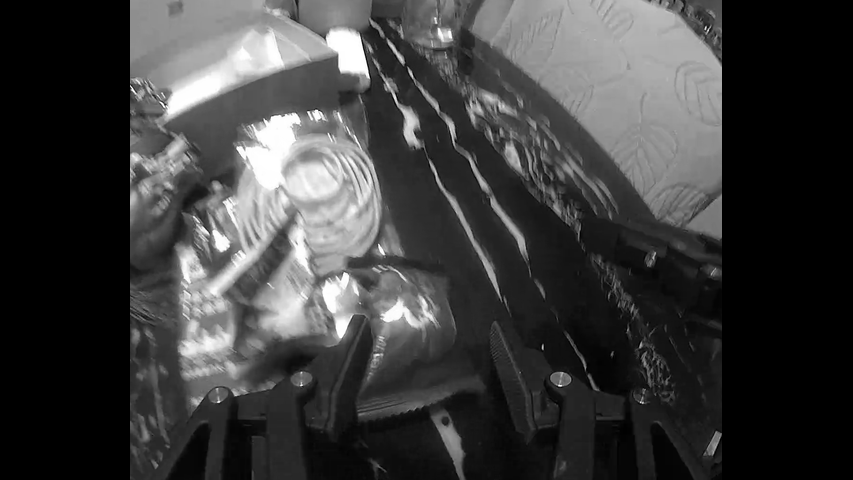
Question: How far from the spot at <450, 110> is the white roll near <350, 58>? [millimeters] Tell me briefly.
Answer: About 107 mm apart.

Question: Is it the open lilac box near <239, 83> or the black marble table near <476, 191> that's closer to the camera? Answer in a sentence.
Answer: Pretty sure it's the open lilac box.

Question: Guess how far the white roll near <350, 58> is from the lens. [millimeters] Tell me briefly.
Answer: 227 mm, roughly.

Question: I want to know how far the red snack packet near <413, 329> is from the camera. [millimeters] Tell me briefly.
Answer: Close to 98 mm.

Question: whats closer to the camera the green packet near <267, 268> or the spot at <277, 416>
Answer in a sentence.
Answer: The spot at <277, 416> is the nearer one.

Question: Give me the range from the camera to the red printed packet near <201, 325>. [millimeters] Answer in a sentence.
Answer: It's 100 mm away.

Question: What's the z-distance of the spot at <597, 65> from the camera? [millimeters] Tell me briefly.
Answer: Roughly 294 mm.

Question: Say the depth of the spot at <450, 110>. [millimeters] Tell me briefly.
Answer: Depth: 238 mm.

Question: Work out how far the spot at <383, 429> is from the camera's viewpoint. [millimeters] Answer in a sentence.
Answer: The spot at <383, 429> sits about 105 mm away.

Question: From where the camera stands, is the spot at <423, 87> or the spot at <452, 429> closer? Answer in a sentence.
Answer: The spot at <452, 429> is the nearer one.

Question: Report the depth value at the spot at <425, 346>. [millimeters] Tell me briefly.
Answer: 96 mm, roughly.

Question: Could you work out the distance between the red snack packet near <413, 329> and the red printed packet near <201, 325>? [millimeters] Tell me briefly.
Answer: Around 99 mm, point to point.

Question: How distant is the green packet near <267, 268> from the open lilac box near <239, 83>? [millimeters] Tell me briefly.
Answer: Approximately 115 mm.

